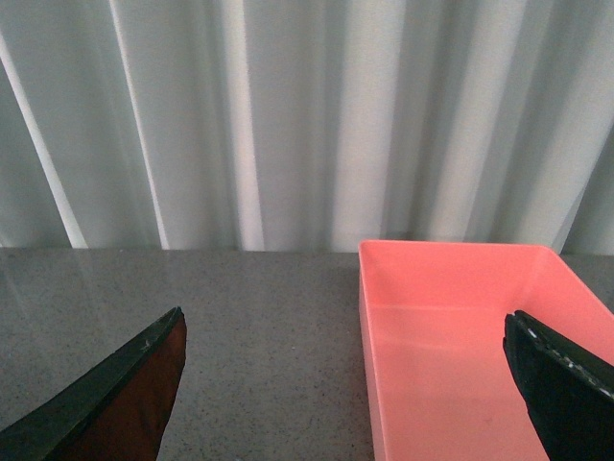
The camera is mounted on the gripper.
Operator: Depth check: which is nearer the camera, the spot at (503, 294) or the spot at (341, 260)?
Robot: the spot at (503, 294)
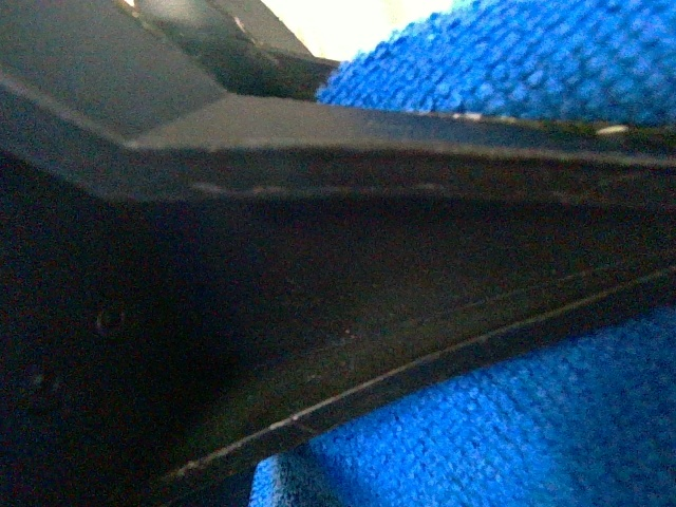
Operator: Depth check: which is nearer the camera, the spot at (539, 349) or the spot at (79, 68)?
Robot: the spot at (79, 68)
